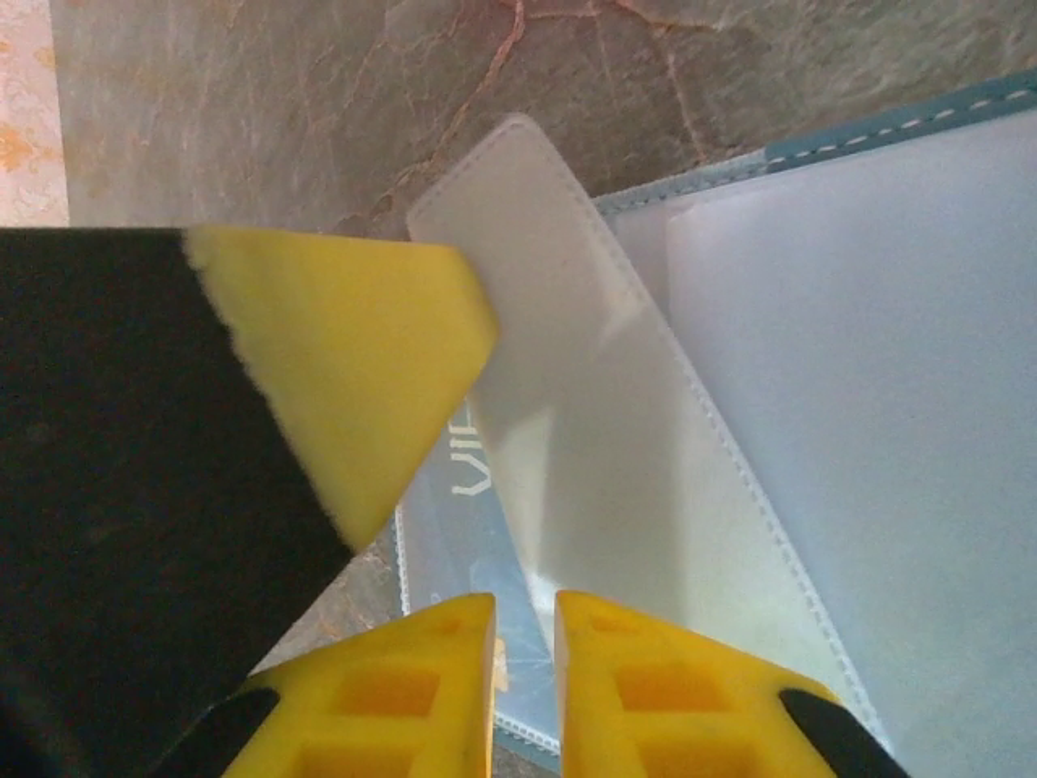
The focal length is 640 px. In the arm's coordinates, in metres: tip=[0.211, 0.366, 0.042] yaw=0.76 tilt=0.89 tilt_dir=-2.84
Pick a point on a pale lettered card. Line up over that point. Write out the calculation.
Pale lettered card: at (462, 487)
Spot straight below the gripper: (603, 588)
Offset right in the image ≈ -0.037 m
Offset up in the image ≈ 0.010 m
Image right, in the arm's axes = (cos(yaw), sin(yaw)) = (cos(0.76), sin(0.76)) = (0.725, 0.689)
Image up, in the arm's axes = (-sin(yaw), cos(yaw)) = (-0.689, 0.725)
Move = offset right × image right + offset up × image up = -0.037 × (0.725, 0.689) + 0.010 × (-0.689, 0.725) = (-0.034, -0.018) m
New position = tip + move = (0.211, 0.366) + (-0.034, -0.018) = (0.177, 0.348) m
Distance to move = √((-0.034)² + (-0.018)²) = 0.038 m
Lined up to begin with (within 0.02 m)? 0.038 ≥ 0.02, so no
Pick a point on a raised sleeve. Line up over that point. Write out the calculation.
Raised sleeve: at (584, 373)
Spot straight below the gripper: (603, 588)
Offset right in the image ≈ -0.003 m
Offset up in the image ≈ 0.036 m
Image right, in the arm's axes = (cos(yaw), sin(yaw)) = (cos(0.76), sin(0.76)) = (0.725, 0.689)
Image up, in the arm's axes = (-sin(yaw), cos(yaw)) = (-0.689, 0.725)
Move = offset right × image right + offset up × image up = -0.003 × (0.725, 0.689) + 0.036 × (-0.689, 0.725) = (-0.027, 0.024) m
New position = tip + move = (0.211, 0.366) + (-0.027, 0.024) = (0.184, 0.390) m
Distance to move = √((-0.027)² + 0.024²) = 0.036 m
Lined up to begin with (within 0.02 m)? 0.036 ≥ 0.02, so no
